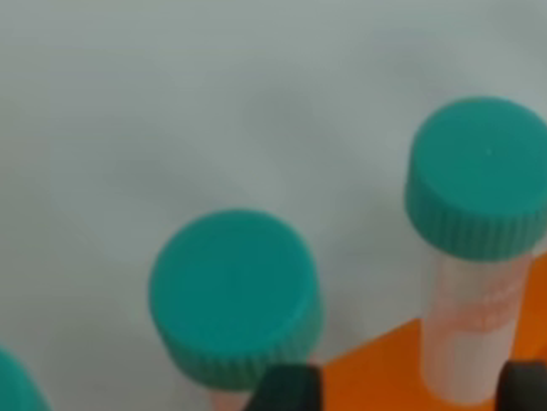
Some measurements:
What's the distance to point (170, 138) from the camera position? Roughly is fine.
31 centimetres
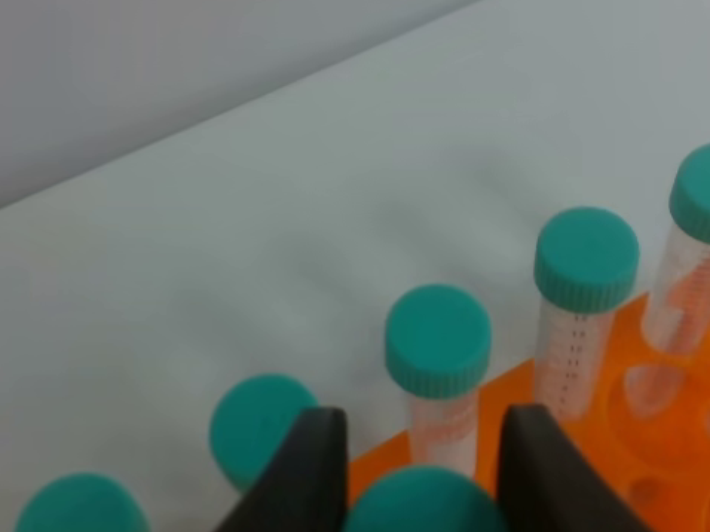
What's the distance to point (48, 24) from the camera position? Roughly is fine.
35 centimetres
